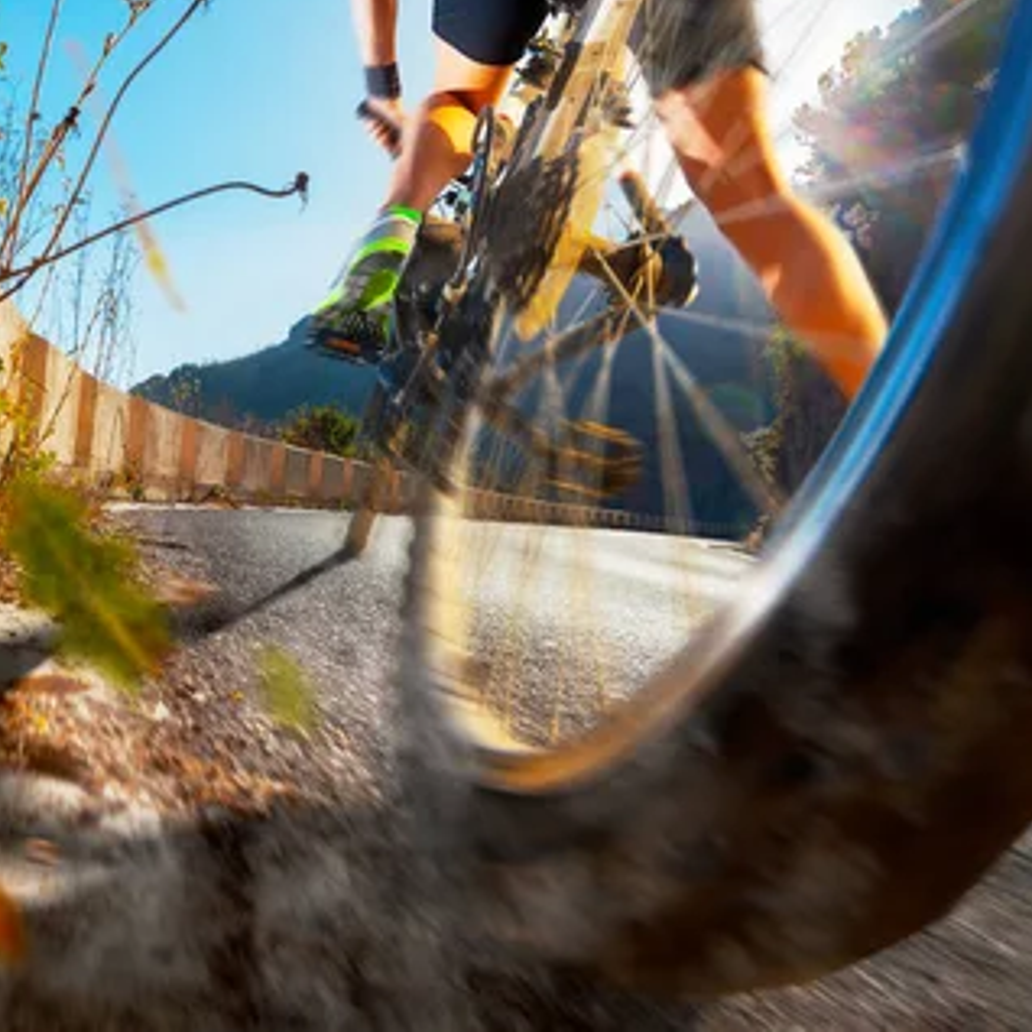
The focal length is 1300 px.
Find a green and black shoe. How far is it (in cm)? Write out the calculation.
Location: (368, 290)
Opposite edges: (335, 355), (404, 209)
Apparent size = √((404 - 335)² + (355 - 209)²) = 161 px
Real size ≈ 17.0 cm
Distance = focal length × real size / apparent size = 1300 × 17.0 / 161 = 137.3 cm
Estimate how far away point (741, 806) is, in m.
0.442
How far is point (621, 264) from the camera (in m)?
1.075
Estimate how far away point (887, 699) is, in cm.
42.0
